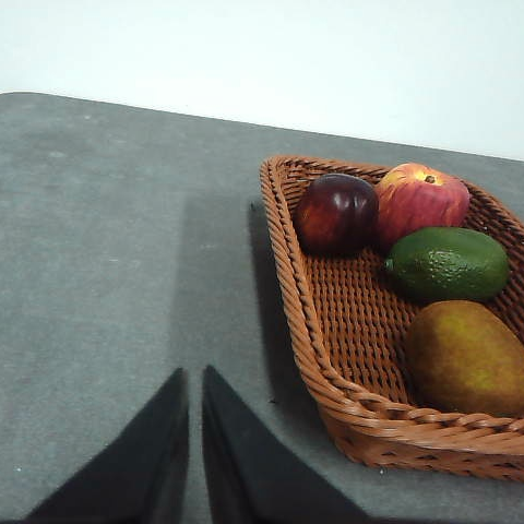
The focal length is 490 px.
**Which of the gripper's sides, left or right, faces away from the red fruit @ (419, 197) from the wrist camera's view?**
left

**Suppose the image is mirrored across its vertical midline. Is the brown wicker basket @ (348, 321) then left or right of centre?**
left

